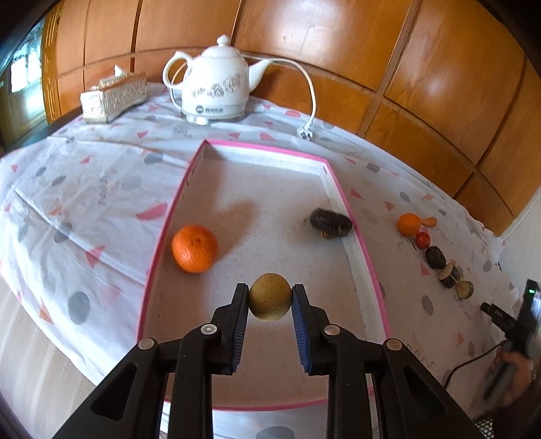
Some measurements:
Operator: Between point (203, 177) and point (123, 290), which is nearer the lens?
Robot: Point (123, 290) is closer.
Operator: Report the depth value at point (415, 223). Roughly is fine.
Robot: The depth is 27 cm.
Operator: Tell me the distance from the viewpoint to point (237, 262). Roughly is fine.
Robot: Its depth is about 18 cm.
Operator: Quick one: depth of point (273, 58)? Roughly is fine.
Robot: That's 36 cm.
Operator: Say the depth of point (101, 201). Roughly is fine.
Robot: About 19 cm.
